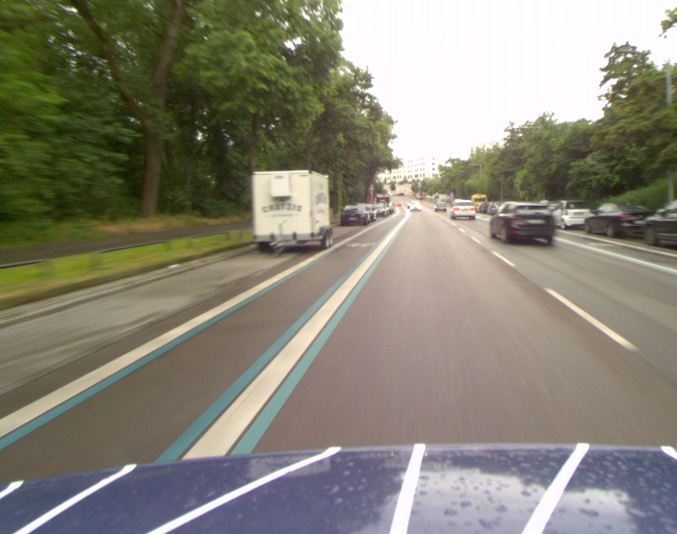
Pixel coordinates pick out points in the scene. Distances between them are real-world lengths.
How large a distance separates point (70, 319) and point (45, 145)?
43.9ft

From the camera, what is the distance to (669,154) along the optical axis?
18194mm

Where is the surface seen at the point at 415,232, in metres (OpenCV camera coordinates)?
(3.96, -1.73, 23.52)

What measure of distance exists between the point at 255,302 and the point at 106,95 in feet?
58.5

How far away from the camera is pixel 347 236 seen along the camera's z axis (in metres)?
23.1

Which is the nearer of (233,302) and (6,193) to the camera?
(233,302)

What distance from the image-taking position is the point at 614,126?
2037 centimetres

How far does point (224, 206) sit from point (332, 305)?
955 inches

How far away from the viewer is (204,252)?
14803 millimetres

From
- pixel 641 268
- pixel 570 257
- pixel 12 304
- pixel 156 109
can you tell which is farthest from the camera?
pixel 156 109

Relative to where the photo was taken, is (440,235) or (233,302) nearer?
(233,302)

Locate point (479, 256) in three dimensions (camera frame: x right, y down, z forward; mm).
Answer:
(3990, -282, 12961)

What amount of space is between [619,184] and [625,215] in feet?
48.6

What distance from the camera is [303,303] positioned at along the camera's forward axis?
27.7 ft

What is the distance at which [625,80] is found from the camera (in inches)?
1205

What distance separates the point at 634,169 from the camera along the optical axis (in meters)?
29.2

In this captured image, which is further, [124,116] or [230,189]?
[230,189]

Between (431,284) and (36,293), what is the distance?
6.64 metres

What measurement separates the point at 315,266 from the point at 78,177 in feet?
35.4

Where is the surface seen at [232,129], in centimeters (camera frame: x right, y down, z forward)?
(-575, -790, 2804)

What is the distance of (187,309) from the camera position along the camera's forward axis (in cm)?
866

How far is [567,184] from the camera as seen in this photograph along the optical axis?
120ft

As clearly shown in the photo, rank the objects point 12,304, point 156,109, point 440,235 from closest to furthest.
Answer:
1. point 12,304
2. point 440,235
3. point 156,109
